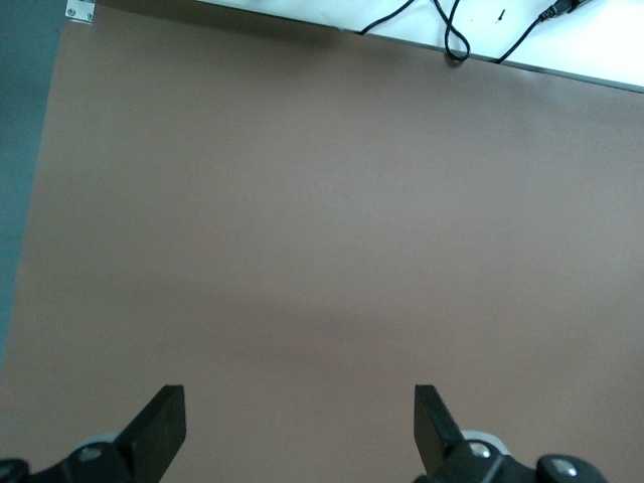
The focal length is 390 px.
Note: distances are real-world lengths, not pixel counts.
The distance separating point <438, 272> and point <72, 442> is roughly twenty-five inches.
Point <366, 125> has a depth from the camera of twenty-four inches.
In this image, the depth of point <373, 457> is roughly twenty-five inches.
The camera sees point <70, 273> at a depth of twenty-four inches.
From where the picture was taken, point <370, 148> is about twenty-five inches away.
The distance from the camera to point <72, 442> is twenty-four inches.
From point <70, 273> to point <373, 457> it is twenty-two inches.
